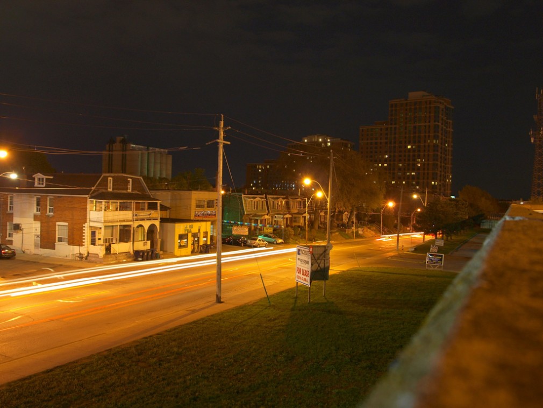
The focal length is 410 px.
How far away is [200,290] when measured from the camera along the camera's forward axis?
83.4 ft

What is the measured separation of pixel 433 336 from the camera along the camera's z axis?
1018 millimetres

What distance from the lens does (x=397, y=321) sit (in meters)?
15.9

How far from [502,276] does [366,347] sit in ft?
40.8

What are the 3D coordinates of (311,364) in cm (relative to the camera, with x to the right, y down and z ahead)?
(112, 446, 1155)

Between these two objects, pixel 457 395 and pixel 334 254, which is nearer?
pixel 457 395

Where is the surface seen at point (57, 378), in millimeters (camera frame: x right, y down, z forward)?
(-5704, 4642, 11055)

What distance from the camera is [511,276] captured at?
1.19 meters

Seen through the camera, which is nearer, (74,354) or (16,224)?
(74,354)

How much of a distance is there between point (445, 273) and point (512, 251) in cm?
3330

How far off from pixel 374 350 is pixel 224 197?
180 ft

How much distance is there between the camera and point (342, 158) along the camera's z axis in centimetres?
7238

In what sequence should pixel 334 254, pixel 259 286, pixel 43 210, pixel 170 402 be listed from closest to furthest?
pixel 170 402 → pixel 259 286 → pixel 43 210 → pixel 334 254

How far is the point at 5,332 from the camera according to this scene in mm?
15945

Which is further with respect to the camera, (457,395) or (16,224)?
(16,224)

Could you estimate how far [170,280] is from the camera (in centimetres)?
2861

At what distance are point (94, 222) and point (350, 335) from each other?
29.7 meters

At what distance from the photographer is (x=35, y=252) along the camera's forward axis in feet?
129

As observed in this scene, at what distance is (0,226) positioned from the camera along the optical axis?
42.6 metres

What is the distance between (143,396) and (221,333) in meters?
5.78

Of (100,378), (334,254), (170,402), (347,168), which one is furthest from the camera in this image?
(347,168)

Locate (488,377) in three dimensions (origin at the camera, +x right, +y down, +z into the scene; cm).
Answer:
(45, 36, 86)

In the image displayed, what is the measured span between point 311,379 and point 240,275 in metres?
21.2
